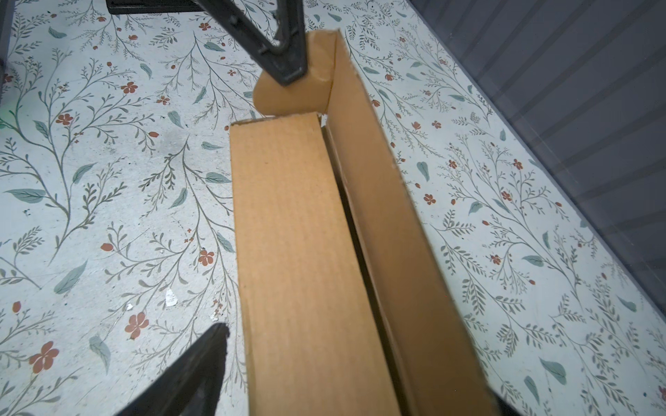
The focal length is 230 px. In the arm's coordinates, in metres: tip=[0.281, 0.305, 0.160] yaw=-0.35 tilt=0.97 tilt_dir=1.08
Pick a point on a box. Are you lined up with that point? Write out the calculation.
Box: pixel (292, 256)
Spot straight below the gripper: (286, 336)
Error right in the image ≈ -0.014 m, after correcting for the viewing angle (in raw pixels, the point is right of the landing spot)
Error up in the image ≈ 0.024 m
Image right, in the arm's axes = (cos(yaw), sin(yaw)) = (cos(-0.35), sin(-0.35)) = (0.939, -0.343)
Image up, in the arm's axes = (-sin(yaw), cos(yaw)) = (0.343, 0.939)
Move = error right × image right + error up × image up = -0.014 × (0.939, -0.343) + 0.024 × (0.343, 0.939) = (-0.005, 0.027) m
Target = tip + move = (0.281, 0.305) + (-0.005, 0.027) = (0.276, 0.332) m
Length of the move = √((-0.005)² + 0.027²) = 0.027 m
Lined up (within 0.02 m)? 0.027 ≥ 0.02, so no
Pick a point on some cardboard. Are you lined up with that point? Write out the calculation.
Cardboard: pixel (440, 383)
Spot straight below the gripper: (286, 336)
Error right in the image ≈ 0.024 m
Error up in the image ≈ -0.009 m
Image right, in the arm's axes = (cos(yaw), sin(yaw)) = (cos(-0.35), sin(-0.35)) = (0.939, -0.343)
Image up, in the arm's axes = (-sin(yaw), cos(yaw)) = (0.343, 0.939)
Move = error right × image right + error up × image up = 0.024 × (0.939, -0.343) + (-0.009) × (0.343, 0.939) = (0.019, -0.017) m
Target = tip + move = (0.281, 0.305) + (0.019, -0.017) = (0.300, 0.288) m
Length of the move = √(0.019² + (-0.017)²) = 0.025 m
Lined up (within 0.02 m)? 0.025 ≥ 0.02, so no
